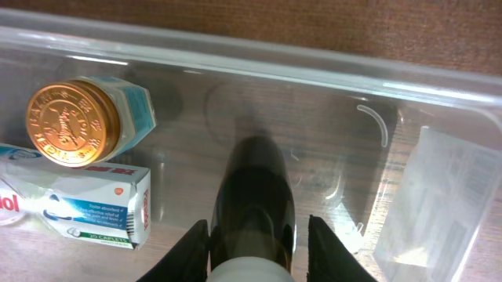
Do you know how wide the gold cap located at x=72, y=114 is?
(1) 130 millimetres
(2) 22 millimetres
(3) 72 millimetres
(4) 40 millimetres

(4) 40 millimetres

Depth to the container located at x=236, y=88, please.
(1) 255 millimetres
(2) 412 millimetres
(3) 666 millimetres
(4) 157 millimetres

(4) 157 millimetres

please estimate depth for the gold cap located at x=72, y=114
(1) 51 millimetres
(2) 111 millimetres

(2) 111 millimetres

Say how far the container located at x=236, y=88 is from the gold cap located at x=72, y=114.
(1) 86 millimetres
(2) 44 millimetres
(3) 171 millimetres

(1) 86 millimetres

